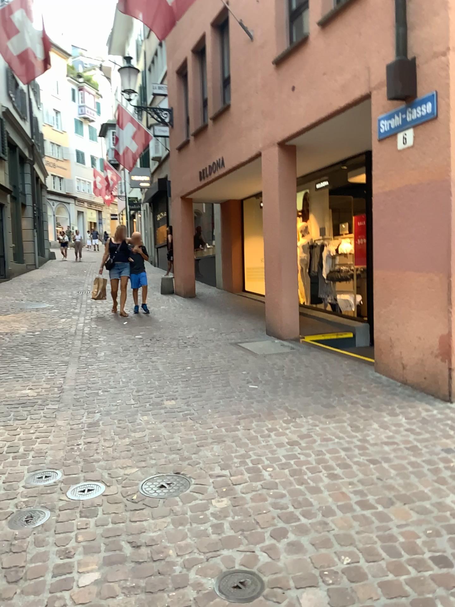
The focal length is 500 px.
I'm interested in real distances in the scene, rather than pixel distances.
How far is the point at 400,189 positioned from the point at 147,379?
293 centimetres

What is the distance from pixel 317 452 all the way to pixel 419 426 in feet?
2.81

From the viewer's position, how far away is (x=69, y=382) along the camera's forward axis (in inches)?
189

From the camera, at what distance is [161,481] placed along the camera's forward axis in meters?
2.82

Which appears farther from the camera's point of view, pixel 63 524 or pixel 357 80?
pixel 357 80

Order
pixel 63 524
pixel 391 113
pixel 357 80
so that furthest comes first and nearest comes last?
pixel 357 80 → pixel 391 113 → pixel 63 524

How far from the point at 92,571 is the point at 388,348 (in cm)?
335

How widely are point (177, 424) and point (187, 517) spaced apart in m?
1.27

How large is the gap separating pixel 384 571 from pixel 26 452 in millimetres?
2309

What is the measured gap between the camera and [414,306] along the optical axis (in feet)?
14.6

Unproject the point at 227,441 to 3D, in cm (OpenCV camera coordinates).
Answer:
(1, 97, 337)

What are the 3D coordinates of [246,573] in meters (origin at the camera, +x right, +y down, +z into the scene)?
(0.08, 1.13, 2.06)

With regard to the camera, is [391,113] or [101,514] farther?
[391,113]

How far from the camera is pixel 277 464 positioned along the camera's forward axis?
9.78ft

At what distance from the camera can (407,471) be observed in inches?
111

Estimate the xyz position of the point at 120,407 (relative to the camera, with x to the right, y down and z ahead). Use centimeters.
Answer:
(-86, 90, 409)

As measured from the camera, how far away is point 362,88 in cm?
488

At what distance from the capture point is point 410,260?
14.6ft

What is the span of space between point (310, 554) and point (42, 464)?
177 centimetres

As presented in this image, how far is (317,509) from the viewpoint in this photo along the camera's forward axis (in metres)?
2.47

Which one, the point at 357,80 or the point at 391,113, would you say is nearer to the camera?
the point at 391,113

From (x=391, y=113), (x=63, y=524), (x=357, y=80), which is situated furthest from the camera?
(x=357, y=80)

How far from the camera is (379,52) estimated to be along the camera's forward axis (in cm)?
453
